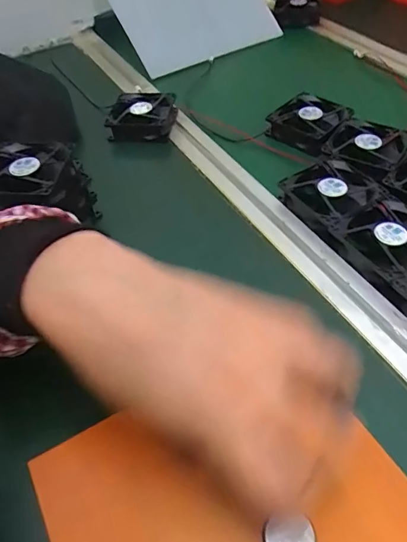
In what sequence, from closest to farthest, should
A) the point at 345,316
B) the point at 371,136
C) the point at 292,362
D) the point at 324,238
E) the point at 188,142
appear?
1. the point at 292,362
2. the point at 345,316
3. the point at 324,238
4. the point at 371,136
5. the point at 188,142

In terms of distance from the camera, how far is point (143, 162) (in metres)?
0.55

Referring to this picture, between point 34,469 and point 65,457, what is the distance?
0.02 metres

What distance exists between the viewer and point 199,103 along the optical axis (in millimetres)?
606

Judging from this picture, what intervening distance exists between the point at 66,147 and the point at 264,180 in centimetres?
27.0

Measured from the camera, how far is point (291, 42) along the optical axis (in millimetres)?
659

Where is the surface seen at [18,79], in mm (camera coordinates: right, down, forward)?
(-222, -229, 515)

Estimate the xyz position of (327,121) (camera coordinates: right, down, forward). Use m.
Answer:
(0.152, -0.183, 0.528)

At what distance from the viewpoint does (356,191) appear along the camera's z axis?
439 mm

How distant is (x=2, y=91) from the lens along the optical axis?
0.53 m

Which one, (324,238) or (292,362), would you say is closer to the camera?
(292,362)

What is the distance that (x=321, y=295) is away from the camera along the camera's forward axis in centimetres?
37.3

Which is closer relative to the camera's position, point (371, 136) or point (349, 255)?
point (349, 255)

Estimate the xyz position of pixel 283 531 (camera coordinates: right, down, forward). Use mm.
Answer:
(45, 146, 241)

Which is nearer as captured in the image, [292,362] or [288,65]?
[292,362]

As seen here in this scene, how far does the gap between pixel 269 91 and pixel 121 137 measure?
0.818ft

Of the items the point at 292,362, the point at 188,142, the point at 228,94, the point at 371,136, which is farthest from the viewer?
the point at 228,94

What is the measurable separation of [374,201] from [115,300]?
0.32 metres

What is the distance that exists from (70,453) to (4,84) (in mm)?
444

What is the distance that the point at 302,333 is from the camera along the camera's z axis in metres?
0.20

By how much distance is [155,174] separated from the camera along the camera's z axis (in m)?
0.54

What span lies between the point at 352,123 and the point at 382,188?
12.2 cm

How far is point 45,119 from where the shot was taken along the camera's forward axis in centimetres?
56.3
